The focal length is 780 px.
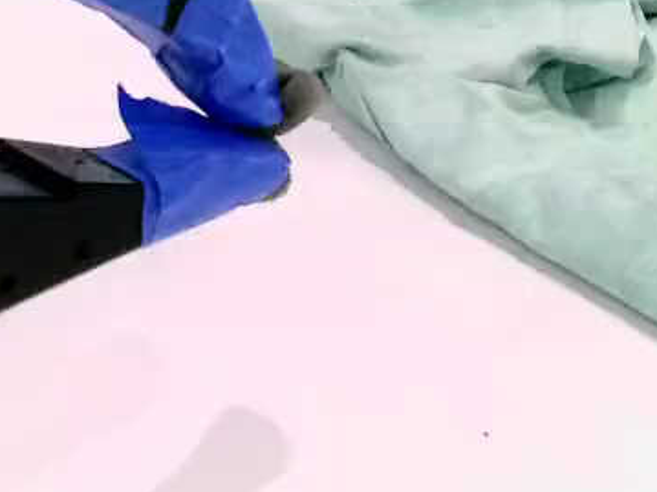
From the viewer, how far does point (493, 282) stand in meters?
0.177

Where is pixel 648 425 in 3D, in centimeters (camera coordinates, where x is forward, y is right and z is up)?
(14.0, 5.5, -3.4)

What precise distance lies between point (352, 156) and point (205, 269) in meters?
0.062

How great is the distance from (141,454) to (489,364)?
69 mm

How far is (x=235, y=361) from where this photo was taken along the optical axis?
17.2cm

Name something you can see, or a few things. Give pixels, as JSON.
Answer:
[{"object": "shirt", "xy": [646, 90]}]

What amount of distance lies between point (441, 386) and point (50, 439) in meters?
0.077

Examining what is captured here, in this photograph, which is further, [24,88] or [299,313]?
[24,88]

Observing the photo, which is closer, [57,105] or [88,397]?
[88,397]

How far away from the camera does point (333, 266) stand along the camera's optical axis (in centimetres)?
19.2

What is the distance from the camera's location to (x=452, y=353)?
0.162 metres

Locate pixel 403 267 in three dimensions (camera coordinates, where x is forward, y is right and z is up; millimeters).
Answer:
(186, 18, -6)

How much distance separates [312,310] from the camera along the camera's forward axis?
0.593ft

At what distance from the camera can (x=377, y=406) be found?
6.09 inches

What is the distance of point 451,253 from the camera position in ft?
0.617

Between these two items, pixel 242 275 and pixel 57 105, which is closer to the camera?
pixel 242 275

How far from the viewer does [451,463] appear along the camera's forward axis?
0.465 ft

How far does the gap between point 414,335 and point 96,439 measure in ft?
0.218
